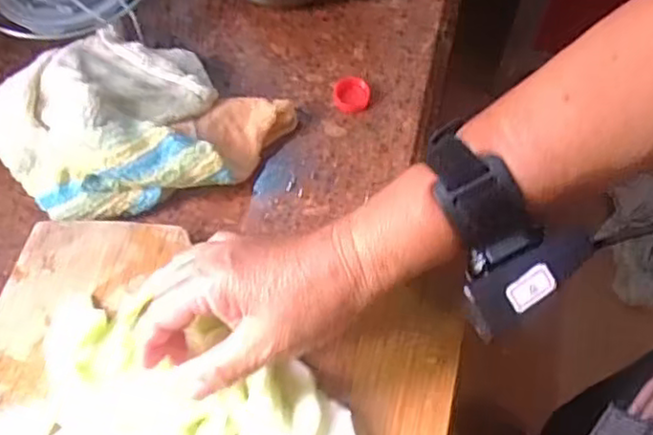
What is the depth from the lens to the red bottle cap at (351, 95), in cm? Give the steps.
Opposite edges: (332, 95), (371, 95)
True size across the line of sight ≈ 3.1 cm
Size in the image = 371 − 332 = 39 px
Focal length ≈ 670 px
Depth = focal length × true size / size in the image = 670 × 3.1 / 39 = 53.3 cm
